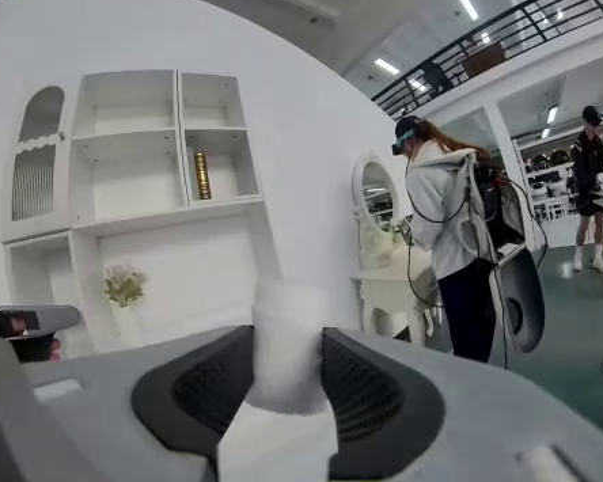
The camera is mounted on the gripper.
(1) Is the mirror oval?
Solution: Yes, it's oval.
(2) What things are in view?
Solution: A white shelf unit, a vase of flowers, a gold and dark object, a white roll in the gripper, a white vanity with an oval mirror, and two people.
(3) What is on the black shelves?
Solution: The shelves are white, with a gold and dark object and a vase of flowers.
(4) Estimate how far from the lens the small white soft-looking cylinder near [288, 326] is. Answer in centimetres. Just the number.
Solution: 10.6
